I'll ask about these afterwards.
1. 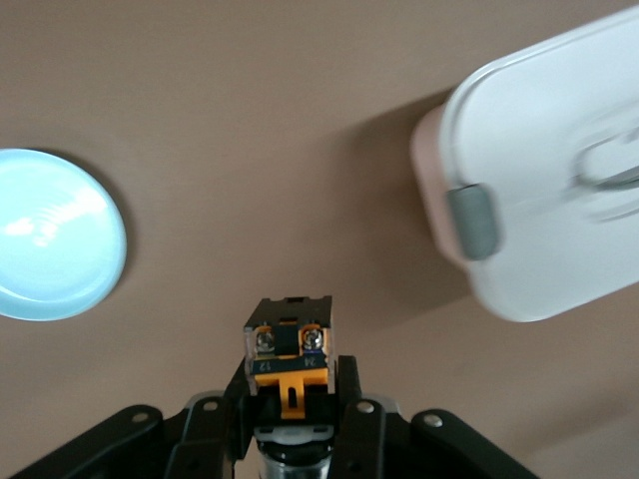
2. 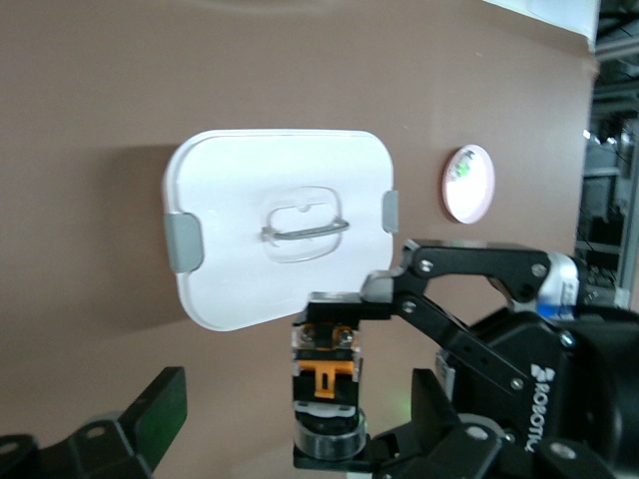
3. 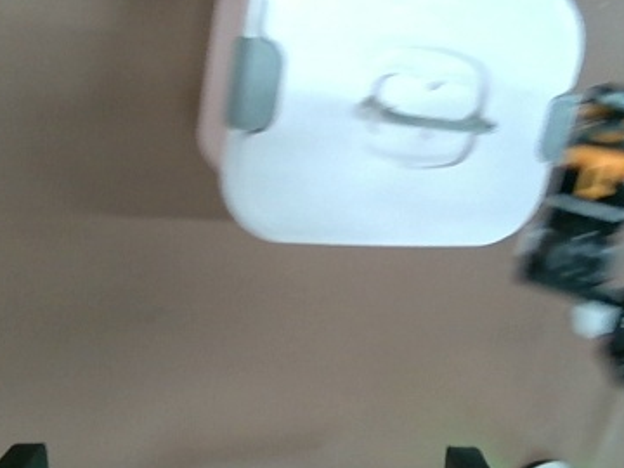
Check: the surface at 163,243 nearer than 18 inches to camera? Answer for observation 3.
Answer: Nope.
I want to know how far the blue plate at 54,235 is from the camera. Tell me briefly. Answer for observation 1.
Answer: Its depth is about 16.6 inches.
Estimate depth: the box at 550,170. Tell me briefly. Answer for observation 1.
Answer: That's 12.9 inches.
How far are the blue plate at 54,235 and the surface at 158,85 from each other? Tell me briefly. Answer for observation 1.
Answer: Looks like 7.9 inches.
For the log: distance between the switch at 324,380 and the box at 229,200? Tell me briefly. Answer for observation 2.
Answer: That's roughly 12.8 inches.
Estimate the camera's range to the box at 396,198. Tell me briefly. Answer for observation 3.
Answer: 22.5 inches, roughly.
